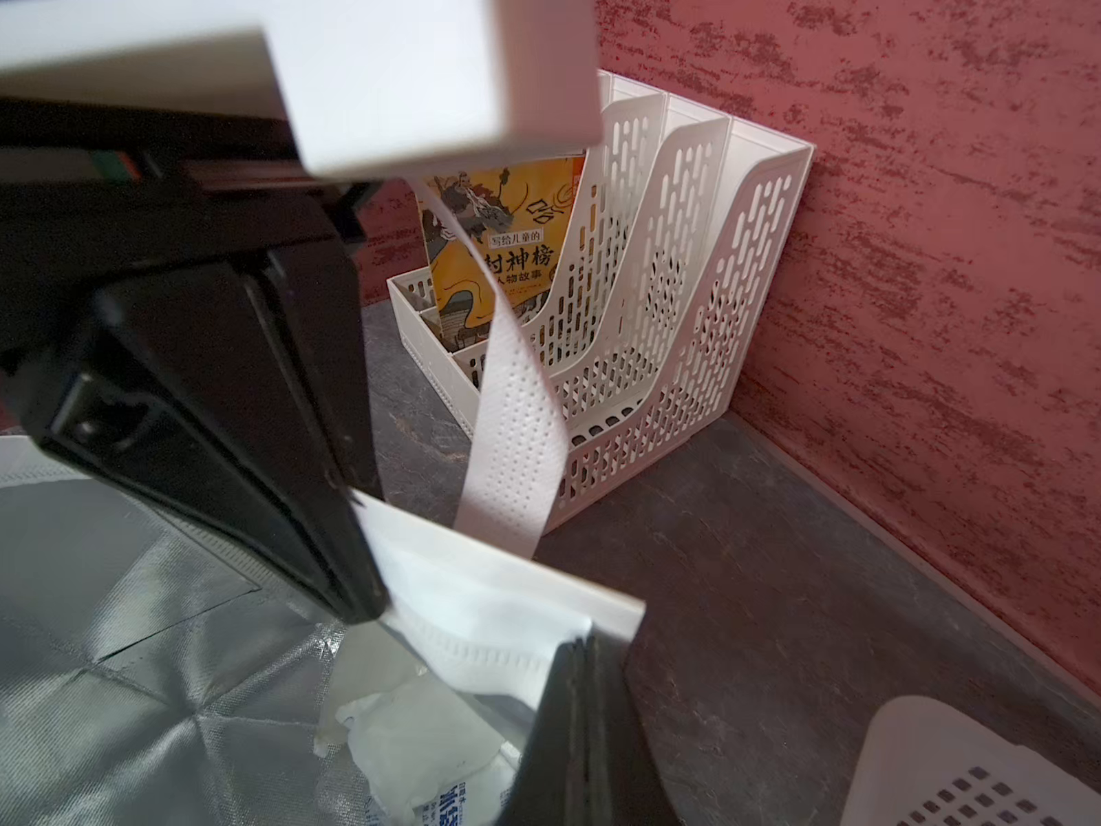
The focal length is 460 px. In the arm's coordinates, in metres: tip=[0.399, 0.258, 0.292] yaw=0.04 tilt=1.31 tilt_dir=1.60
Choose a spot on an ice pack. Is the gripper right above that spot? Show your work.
Ice pack: pixel (429, 761)
Spot straight below the gripper: (583, 668)
Offset right in the image ≈ -0.081 m
Offset up in the image ≈ 0.035 m, ignoring height (the point only appears below the landing spot because of the viewpoint)
Image right, in the arm's axes = (cos(yaw), sin(yaw)) = (cos(0.04), sin(0.04)) = (0.999, 0.040)
Image up, in the arm's axes = (-sin(yaw), cos(yaw)) = (-0.040, 0.999)
Move = offset right · image right + offset up · image up = -0.081 · (0.999, 0.040) + 0.035 · (-0.040, 0.999) = (-0.082, 0.032) m
New position = tip + move = (0.399, 0.258) + (-0.082, 0.032) = (0.317, 0.290) m
Distance to move = √((-0.082)² + 0.032²) = 0.088 m
Lined up (within 0.02 m)? 0.088 ≥ 0.02, so no
